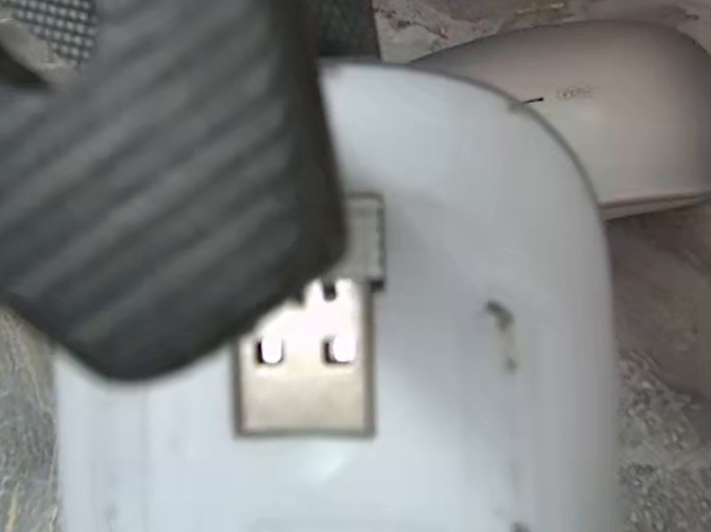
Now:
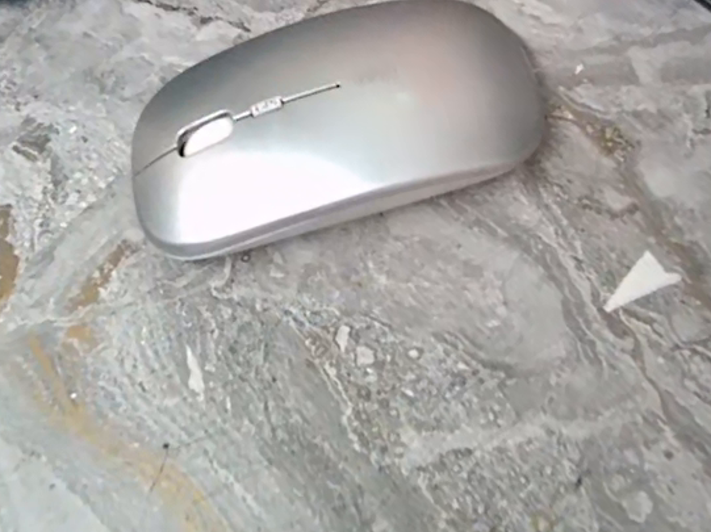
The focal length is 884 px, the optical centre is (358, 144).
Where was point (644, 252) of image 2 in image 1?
out of view
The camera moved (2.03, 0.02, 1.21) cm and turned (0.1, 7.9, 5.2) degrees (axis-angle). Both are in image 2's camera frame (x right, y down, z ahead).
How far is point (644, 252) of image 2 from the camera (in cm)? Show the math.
Same point in image 1: out of view, so can't triangulate
Depth by eye ≈ 22.0 cm
